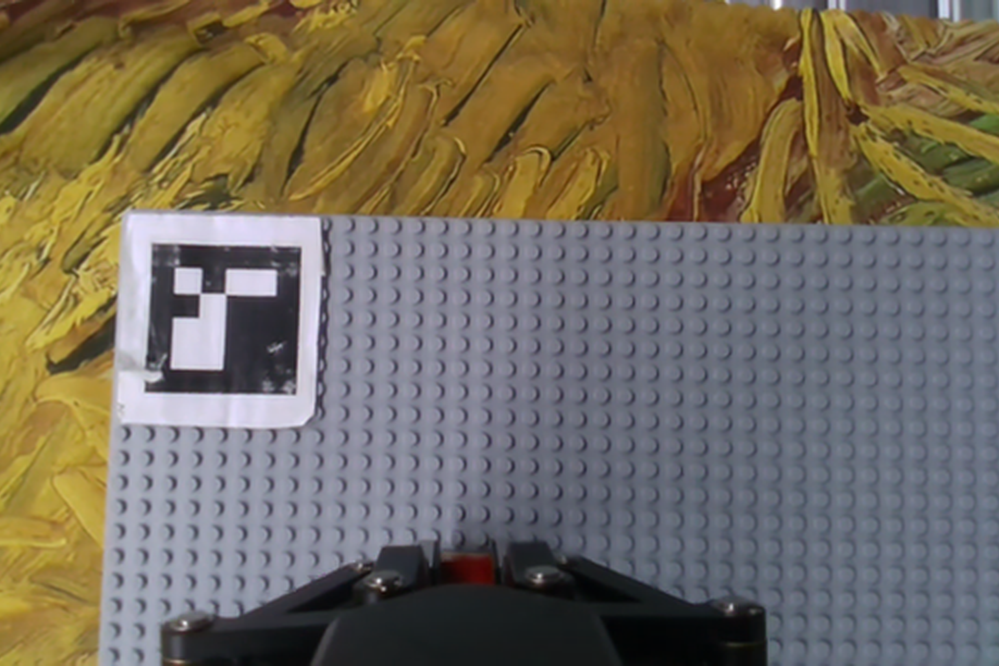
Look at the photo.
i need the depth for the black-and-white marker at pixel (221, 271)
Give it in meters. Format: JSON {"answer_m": 0.28}
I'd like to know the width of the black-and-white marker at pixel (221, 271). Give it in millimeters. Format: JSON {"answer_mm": 66}
